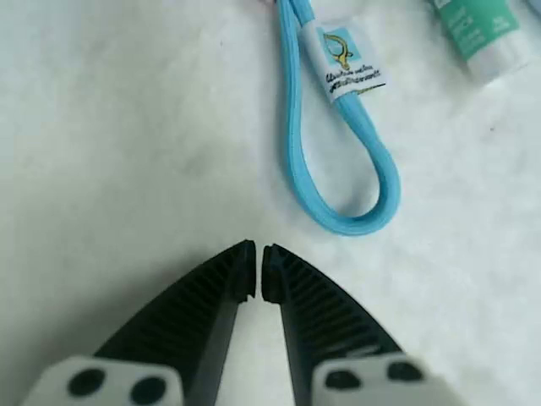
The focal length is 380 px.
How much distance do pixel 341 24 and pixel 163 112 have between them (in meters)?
0.093

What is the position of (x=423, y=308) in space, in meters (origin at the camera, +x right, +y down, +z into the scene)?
(0.066, 0.048, 0.174)

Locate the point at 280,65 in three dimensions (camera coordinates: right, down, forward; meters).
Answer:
(0.001, -0.064, 0.176)

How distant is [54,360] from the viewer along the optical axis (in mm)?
148

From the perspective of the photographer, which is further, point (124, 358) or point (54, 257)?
point (54, 257)

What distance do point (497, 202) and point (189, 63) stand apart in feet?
0.522

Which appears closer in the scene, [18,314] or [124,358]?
[124,358]

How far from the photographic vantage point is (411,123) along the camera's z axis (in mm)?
185

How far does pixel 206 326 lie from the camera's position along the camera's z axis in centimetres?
9.7

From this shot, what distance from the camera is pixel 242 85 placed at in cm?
17.1

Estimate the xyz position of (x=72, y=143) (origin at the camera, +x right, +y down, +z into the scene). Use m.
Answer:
(-0.085, -0.025, 0.159)

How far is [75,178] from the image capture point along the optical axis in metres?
0.157

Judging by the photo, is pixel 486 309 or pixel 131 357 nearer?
pixel 131 357

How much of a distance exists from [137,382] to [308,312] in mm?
46

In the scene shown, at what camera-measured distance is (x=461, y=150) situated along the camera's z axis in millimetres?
187

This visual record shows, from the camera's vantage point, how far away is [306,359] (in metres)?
0.088

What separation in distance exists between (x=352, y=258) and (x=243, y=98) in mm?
87

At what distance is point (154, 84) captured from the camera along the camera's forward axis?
16.6cm

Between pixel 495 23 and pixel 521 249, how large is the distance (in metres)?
0.107

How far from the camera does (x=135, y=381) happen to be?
0.243 ft

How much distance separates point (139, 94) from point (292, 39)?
0.071 m
